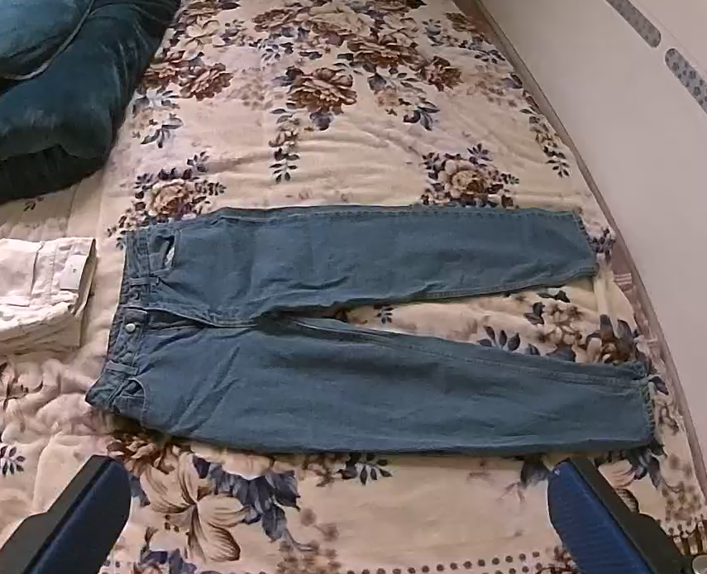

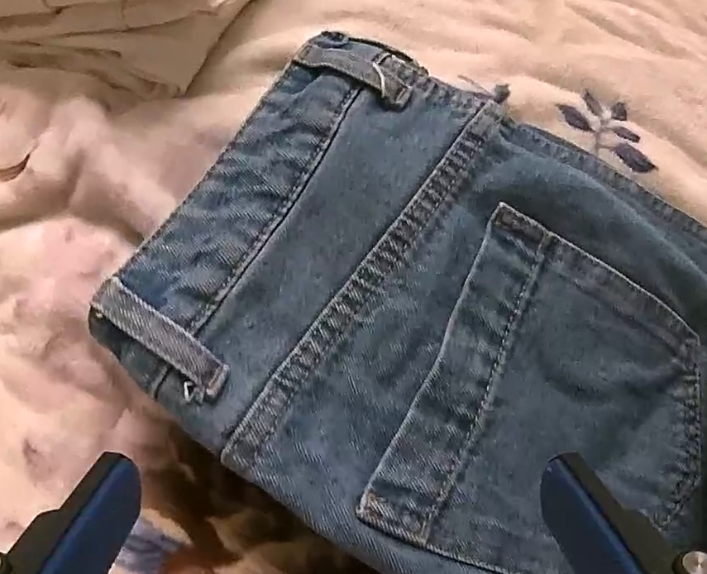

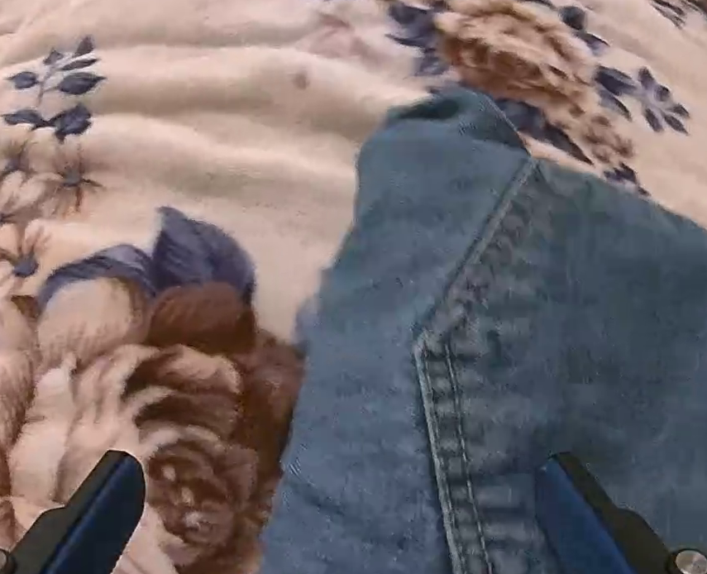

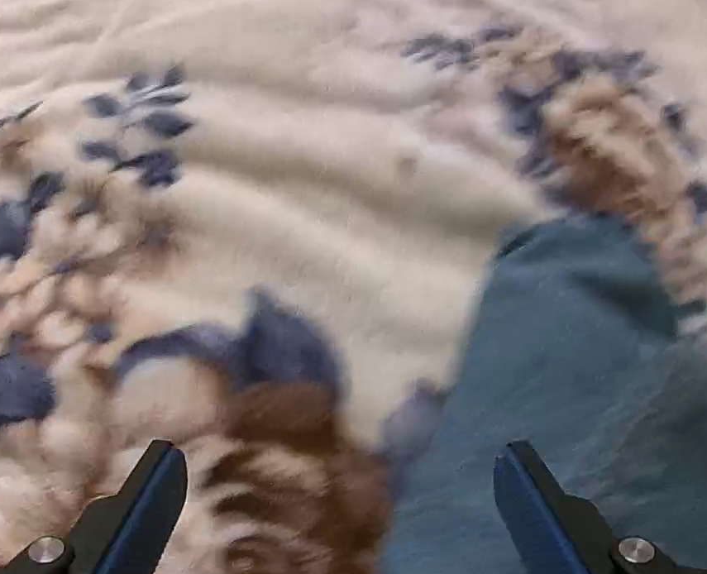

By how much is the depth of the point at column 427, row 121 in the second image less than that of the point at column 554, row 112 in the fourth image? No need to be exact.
47 mm

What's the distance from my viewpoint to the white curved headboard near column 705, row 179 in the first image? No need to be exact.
Approximately 674 mm

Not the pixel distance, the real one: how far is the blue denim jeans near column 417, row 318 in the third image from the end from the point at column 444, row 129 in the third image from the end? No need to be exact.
Approximately 81 mm

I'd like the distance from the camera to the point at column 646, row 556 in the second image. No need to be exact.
Approximately 66 mm

